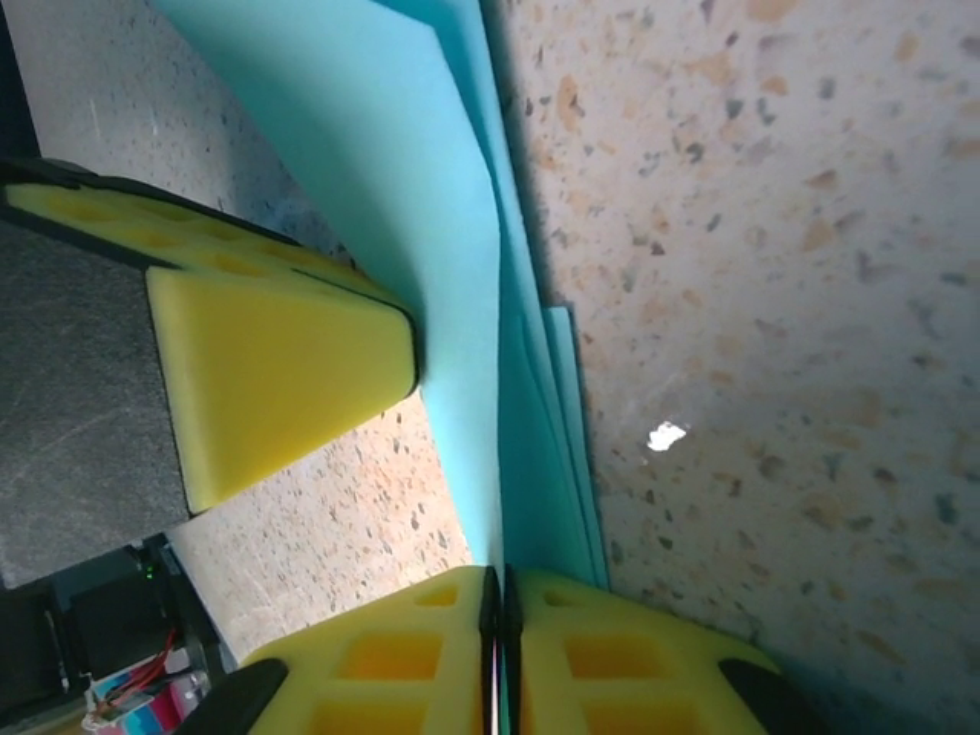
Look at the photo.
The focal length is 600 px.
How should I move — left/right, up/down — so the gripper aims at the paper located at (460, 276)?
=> Left 6 millimetres, then up 46 millimetres
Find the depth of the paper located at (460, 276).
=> Around 89 millimetres
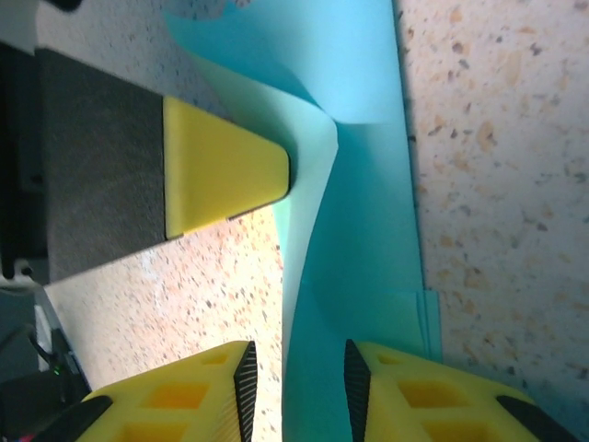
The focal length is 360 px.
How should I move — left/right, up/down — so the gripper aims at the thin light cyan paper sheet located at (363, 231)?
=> Right 17 millimetres, then up 28 millimetres
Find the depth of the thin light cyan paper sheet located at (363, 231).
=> Around 96 millimetres
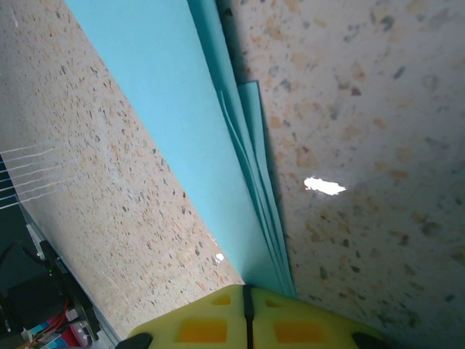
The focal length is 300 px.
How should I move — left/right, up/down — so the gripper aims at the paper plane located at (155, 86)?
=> Left 26 millimetres, then up 61 millimetres
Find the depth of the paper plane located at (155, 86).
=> Around 80 millimetres
